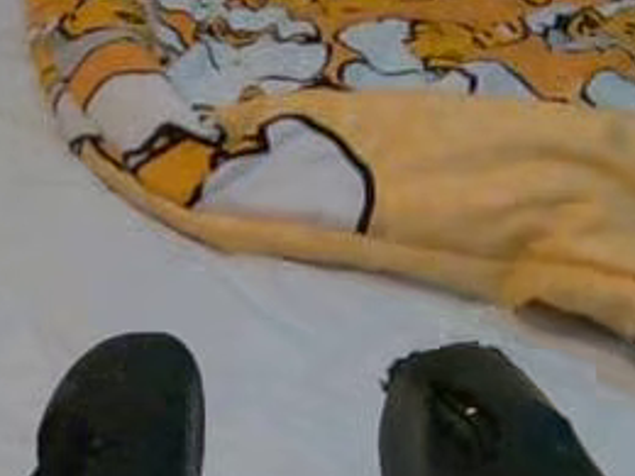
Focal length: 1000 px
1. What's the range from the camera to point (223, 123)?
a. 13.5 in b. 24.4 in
b
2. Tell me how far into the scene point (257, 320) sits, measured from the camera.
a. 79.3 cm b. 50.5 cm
b
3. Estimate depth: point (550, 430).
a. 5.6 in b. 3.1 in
b
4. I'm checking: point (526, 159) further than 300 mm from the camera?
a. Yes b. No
a
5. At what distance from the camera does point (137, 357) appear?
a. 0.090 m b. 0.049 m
a
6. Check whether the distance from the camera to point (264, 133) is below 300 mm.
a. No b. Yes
a
